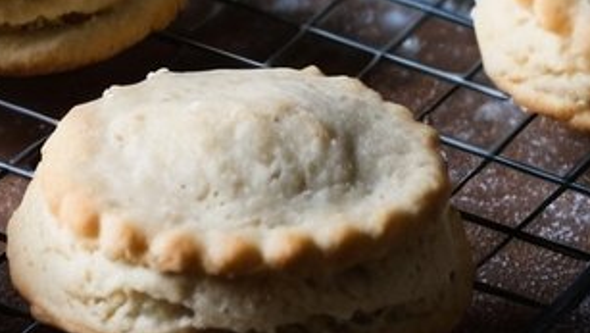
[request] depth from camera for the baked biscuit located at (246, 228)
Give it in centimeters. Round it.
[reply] 83 centimeters.
